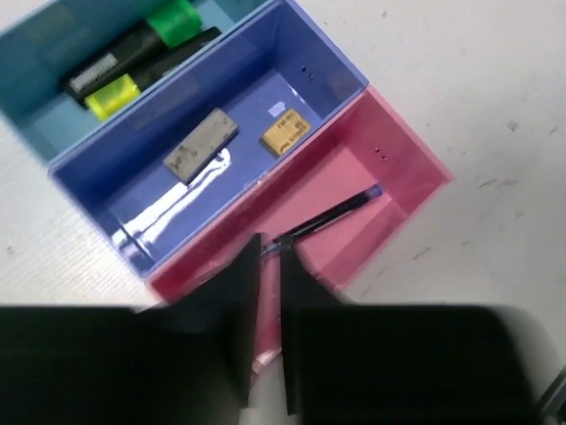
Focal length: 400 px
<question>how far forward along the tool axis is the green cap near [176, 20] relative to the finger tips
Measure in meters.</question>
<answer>About 0.191m</answer>
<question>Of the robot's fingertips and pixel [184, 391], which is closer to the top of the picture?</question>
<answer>The robot's fingertips</answer>
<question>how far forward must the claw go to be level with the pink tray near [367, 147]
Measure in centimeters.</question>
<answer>About 12.3cm</answer>
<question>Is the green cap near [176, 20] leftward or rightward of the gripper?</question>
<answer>Left</answer>
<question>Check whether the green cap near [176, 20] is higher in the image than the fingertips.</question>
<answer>Yes</answer>
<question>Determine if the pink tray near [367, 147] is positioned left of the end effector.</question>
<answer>No</answer>
